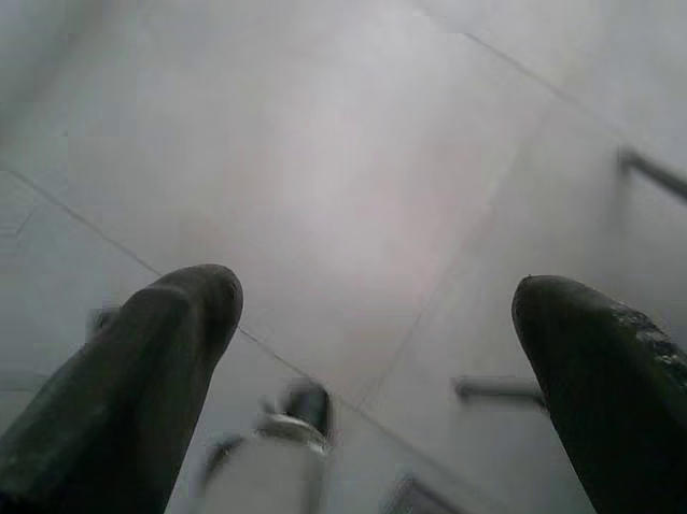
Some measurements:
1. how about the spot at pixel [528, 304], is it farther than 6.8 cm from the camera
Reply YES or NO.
YES
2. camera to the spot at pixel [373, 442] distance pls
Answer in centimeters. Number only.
60.4
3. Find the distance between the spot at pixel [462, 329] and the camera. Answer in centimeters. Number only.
61.1
